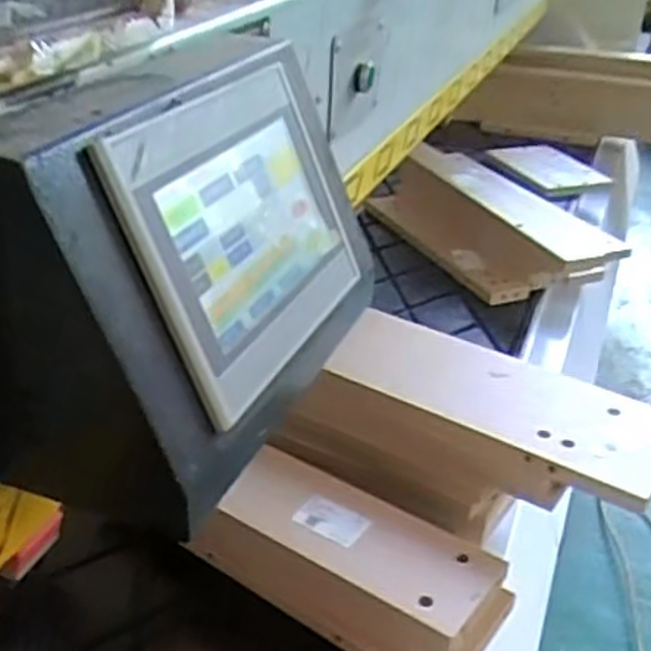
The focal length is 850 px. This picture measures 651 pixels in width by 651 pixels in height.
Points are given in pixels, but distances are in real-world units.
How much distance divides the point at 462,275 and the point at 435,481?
0.572m

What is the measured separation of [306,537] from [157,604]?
14.1 centimetres

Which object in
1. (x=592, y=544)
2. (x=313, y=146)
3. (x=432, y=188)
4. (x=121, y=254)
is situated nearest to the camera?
(x=121, y=254)

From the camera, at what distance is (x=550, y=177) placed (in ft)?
5.636

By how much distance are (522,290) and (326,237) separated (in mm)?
786

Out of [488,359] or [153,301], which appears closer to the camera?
[153,301]

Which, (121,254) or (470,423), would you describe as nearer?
(121,254)

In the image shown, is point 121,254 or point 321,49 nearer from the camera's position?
point 121,254

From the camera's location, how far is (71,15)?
0.454 m

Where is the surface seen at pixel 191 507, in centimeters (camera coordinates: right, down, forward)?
(-6.4, 8.7, 39.7)

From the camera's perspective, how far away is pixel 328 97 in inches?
30.44

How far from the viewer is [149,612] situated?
27.62 inches

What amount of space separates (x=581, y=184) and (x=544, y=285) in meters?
0.530

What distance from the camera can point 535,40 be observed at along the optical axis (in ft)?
7.380

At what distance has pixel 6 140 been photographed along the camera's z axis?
1.155 feet

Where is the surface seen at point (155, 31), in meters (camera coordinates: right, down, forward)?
(-0.095, -0.164, 0.475)

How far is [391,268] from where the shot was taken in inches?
52.80

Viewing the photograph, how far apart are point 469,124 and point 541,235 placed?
741mm

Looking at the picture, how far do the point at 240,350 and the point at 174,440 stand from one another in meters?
0.066

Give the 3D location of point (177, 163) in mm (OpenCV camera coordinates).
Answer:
(-72, -78, 410)

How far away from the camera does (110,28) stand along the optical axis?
0.448 m

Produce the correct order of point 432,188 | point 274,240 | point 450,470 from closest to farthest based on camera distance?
1. point 274,240
2. point 450,470
3. point 432,188

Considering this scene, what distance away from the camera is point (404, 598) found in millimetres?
650
